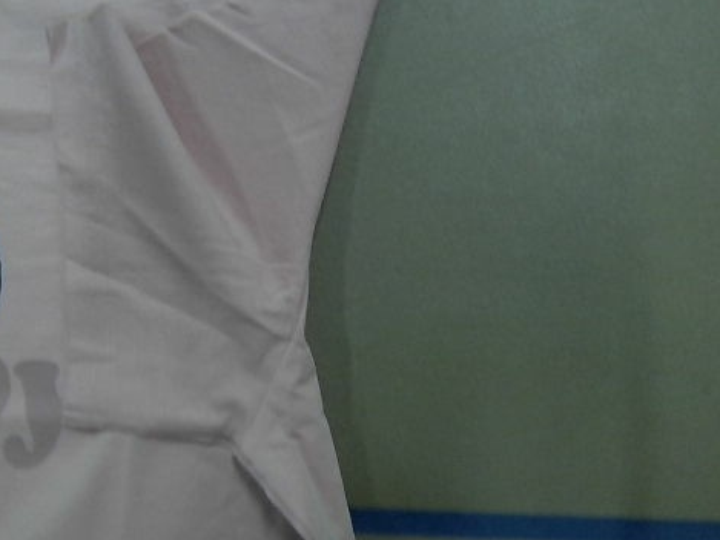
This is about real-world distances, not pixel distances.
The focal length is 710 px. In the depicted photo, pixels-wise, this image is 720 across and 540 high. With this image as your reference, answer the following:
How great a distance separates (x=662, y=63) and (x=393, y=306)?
0.144m

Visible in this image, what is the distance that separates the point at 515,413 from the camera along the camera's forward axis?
27.4cm

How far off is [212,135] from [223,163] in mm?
13

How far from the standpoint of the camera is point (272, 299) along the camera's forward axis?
284 millimetres

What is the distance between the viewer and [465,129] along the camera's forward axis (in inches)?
11.46

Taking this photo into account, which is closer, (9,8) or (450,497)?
(450,497)

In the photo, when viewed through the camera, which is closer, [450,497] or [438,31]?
[450,497]

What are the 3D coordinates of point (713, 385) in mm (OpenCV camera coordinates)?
(131, 43, 269)

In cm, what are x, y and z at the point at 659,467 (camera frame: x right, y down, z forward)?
(11.0, 7.3, 26.7)

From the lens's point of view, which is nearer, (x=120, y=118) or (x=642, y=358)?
(x=642, y=358)

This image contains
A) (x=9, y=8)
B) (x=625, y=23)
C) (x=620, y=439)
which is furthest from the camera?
(x=9, y=8)

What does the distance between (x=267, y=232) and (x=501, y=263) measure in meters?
0.095

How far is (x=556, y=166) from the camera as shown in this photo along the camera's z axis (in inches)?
11.24

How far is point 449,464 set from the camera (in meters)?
0.273

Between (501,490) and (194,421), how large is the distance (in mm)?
122

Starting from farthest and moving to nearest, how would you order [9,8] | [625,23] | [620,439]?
[9,8]
[625,23]
[620,439]

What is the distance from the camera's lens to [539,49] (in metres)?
0.293

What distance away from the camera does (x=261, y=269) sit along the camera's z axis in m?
0.288

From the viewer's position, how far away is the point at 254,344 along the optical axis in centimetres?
28.3

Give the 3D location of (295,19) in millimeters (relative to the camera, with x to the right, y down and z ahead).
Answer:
(-28, -107, 303)

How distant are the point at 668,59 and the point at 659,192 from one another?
55mm

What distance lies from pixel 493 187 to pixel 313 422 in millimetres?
117

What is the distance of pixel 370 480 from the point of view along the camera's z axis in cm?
27.5
